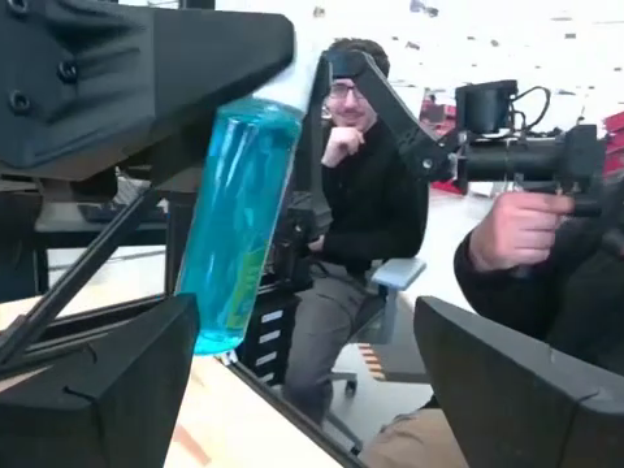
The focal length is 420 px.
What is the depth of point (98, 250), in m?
0.599
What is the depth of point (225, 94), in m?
0.103
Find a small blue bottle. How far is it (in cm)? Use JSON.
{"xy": [256, 130], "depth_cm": 9.8}
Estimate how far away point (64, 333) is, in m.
0.593
